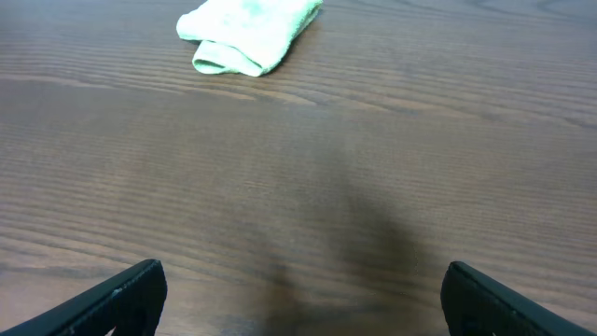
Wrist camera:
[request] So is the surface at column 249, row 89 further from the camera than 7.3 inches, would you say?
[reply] Yes.
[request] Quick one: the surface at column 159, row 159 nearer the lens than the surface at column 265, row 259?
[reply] No.
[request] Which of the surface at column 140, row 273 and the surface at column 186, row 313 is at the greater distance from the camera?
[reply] The surface at column 186, row 313.
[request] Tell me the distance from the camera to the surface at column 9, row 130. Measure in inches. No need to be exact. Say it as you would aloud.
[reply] Eleven inches.
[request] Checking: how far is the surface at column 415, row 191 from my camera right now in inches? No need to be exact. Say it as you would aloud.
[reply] Nine inches.
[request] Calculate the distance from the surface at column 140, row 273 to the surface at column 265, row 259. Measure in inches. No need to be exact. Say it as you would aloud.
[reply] Five inches.
